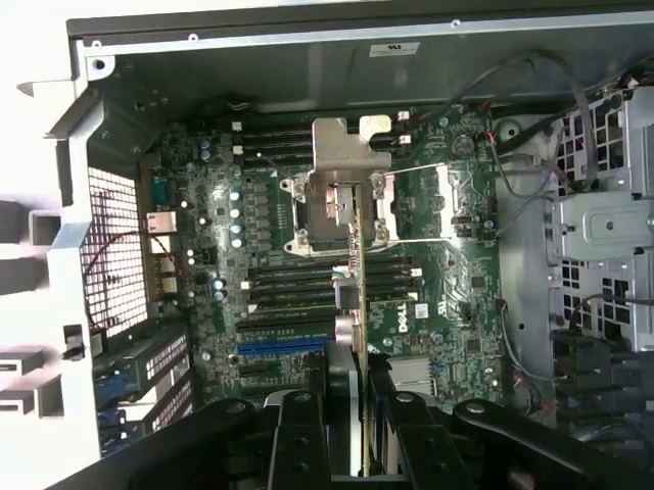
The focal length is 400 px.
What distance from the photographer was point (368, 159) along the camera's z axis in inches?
5.31

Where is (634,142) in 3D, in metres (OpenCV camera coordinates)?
(0.224, -0.078, 0.289)

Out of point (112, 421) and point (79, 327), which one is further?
point (112, 421)

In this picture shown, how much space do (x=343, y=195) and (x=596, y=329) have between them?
0.302 metres

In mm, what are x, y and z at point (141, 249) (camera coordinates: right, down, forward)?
(-147, 0, 320)

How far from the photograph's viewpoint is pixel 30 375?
0.372 meters

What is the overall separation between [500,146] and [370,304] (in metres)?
0.190

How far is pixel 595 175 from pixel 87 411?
360mm

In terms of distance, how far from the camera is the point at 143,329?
312 mm

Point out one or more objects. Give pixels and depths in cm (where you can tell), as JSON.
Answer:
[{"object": "gpu", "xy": [363, 296]}, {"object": "processor socket", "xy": [319, 227], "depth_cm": 35.7}]

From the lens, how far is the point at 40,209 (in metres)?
0.369

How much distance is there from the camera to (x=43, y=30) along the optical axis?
0.366 metres

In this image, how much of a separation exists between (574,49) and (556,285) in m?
0.212

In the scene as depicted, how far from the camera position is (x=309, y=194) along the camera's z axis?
14.01 inches

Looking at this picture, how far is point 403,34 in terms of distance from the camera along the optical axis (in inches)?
8.30

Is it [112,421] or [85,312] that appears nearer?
[85,312]

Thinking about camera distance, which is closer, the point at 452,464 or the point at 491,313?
the point at 452,464

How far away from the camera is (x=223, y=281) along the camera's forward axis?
0.357 metres
